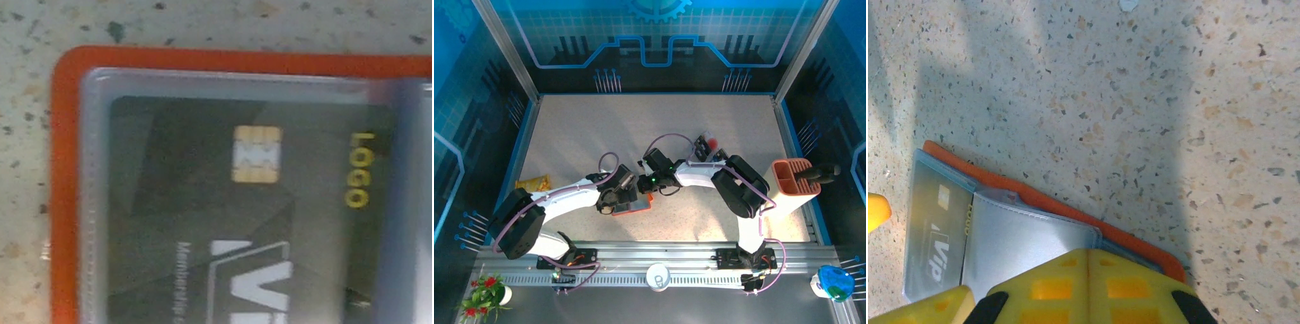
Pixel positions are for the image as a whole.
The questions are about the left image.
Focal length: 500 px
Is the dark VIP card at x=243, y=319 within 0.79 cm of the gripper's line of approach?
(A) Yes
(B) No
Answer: B
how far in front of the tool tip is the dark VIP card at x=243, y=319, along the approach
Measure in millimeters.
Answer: 10 mm
